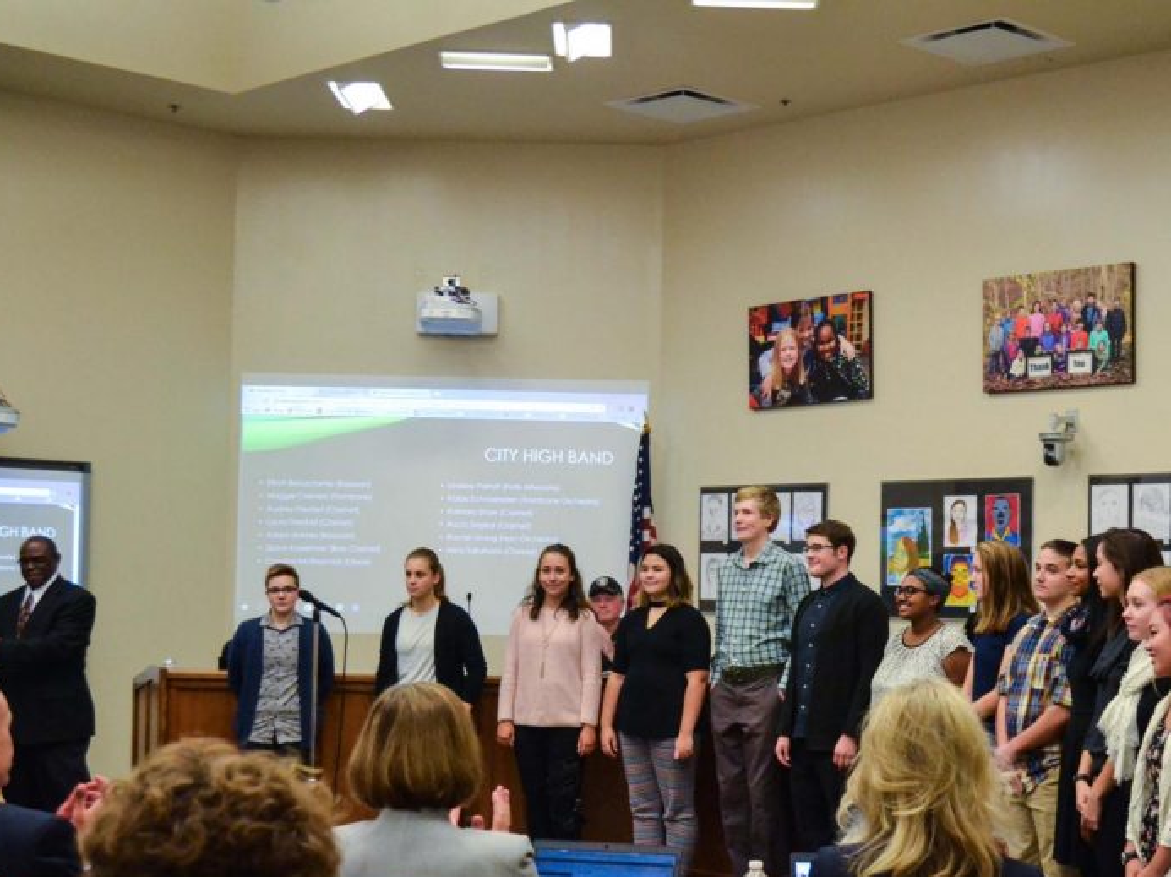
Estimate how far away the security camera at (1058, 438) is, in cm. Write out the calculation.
Edges: (1074, 409), (1046, 466)
True size ≈ 30.5 cm
Apparent size = √((1074 - 1046)² + (466 - 409)²) = 64 px
Focal length ≈ 1670 px
Depth = focal length × true size / apparent size = 1670 × 30.5 / 64 = 795.9 cm
